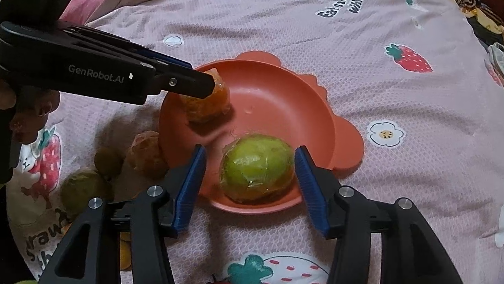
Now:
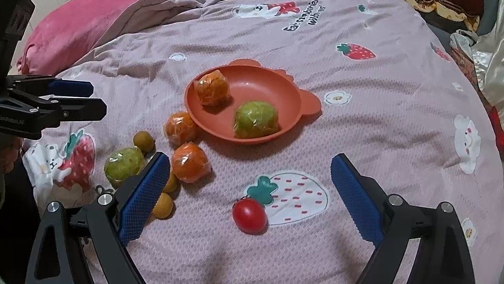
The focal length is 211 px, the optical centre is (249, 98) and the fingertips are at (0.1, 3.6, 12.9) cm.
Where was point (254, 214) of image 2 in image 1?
out of view
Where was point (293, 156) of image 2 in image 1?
[306, 233]
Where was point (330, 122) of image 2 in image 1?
[372, 179]
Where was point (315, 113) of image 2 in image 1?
[353, 167]
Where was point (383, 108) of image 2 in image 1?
[443, 159]
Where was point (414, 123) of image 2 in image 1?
[472, 186]
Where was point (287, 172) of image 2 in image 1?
[291, 255]
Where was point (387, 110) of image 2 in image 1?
[447, 163]
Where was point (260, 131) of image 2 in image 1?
[260, 193]
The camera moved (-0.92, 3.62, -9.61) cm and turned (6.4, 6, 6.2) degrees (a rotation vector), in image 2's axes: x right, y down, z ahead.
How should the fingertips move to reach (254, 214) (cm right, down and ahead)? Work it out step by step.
Match in image 1: out of view, so can't triangulate
Estimated depth ≈ 15.5 cm
Right of the camera ≈ 0.4 cm
Down from the camera ≈ 9.6 cm
Offset = (right, down, depth) - fingertips = (0.4, 9.6, 15.5) - (0.1, 3.6, 12.9) = (0.3, 6.0, 2.6) cm
Between the fingers? no
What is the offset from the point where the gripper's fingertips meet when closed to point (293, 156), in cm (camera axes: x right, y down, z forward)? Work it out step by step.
Match in image 1: (306, 233)
Lens distortion: too large to triangulate
Estimated depth ≈ 20.1 cm
Right of the camera ≈ 4.4 cm
Down from the camera ≈ 5.8 cm
Offset = (right, down, depth) - fingertips = (4.4, 5.8, 20.1) - (0.1, 3.6, 12.9) = (4.3, 2.2, 7.2) cm
Between the fingers? no
